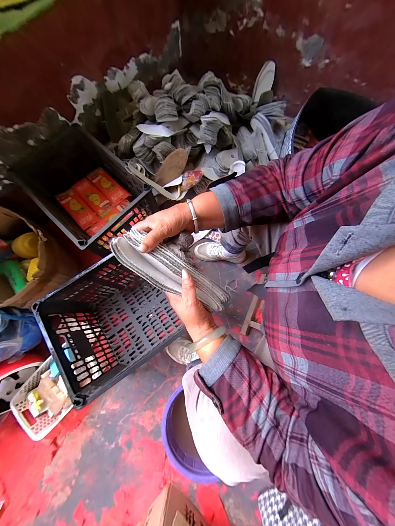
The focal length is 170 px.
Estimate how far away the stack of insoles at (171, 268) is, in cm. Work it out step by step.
Edges: (110, 244), (228, 295)
Physical size ≈ 24.2 cm
Size in pixels = √((228 - 110)² + (295 - 244)²) = 129 px
Depth = focal length · physical size / size in pixels = 170 · 24.2 / 129 = 31.9 cm
